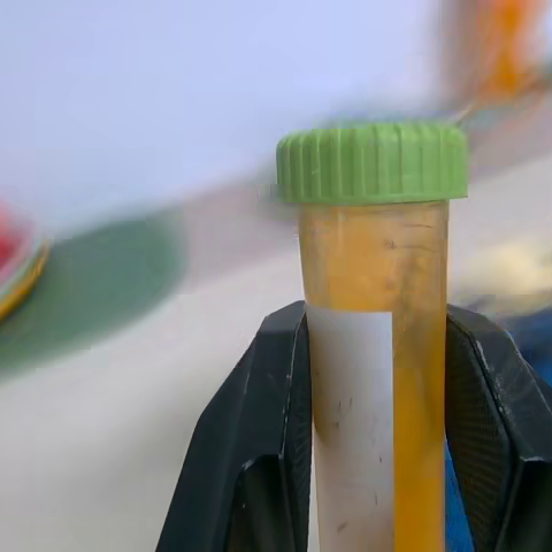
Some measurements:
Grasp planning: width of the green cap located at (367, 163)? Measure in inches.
0.5 in.

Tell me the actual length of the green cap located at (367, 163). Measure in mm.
31 mm.

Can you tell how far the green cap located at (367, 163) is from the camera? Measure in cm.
6.7 cm.

